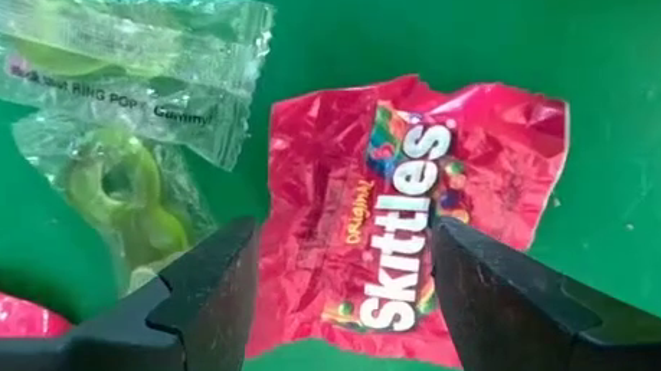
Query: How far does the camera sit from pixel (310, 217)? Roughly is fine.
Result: Approximately 0.12 m
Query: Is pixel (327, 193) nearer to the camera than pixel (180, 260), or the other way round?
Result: Pixel (180, 260)
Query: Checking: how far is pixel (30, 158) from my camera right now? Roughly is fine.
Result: Approximately 0.12 m
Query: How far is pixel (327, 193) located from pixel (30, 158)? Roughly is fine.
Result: Approximately 0.08 m
